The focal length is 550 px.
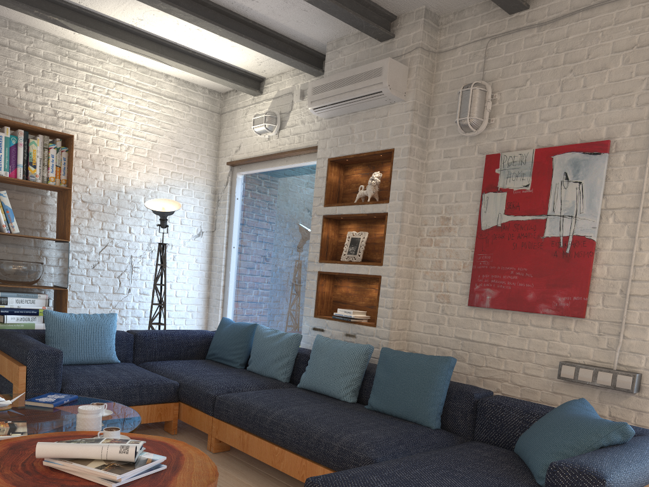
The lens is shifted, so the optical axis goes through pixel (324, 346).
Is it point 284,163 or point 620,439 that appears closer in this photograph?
point 620,439

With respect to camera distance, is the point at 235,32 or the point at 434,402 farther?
the point at 235,32

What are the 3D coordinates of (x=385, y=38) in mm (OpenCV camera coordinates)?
(423, -2146, 3857)

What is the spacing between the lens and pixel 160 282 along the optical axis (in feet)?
18.4

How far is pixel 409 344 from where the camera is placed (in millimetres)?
3977

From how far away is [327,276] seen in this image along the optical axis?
448 cm

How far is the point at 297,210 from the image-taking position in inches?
198

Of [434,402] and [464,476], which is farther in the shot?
[434,402]

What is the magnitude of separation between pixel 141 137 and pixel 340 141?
7.14 feet

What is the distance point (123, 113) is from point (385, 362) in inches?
143

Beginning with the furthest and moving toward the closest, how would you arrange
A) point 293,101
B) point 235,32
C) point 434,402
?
point 293,101
point 235,32
point 434,402

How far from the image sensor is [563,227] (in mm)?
3112

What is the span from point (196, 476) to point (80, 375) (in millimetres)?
2057

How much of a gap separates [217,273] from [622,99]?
4059mm

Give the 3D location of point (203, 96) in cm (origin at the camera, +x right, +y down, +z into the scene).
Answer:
(-123, -255, 564)

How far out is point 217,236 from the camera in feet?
19.2

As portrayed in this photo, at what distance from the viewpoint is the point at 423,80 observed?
3.73 m

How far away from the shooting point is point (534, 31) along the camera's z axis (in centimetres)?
326

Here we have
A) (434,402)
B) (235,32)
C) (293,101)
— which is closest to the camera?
(434,402)

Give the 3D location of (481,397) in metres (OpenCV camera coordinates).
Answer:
(0.89, 0.29, 3.12)

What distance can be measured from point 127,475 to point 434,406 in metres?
1.79

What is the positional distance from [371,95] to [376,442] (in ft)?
7.93

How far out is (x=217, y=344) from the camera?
4.72 meters
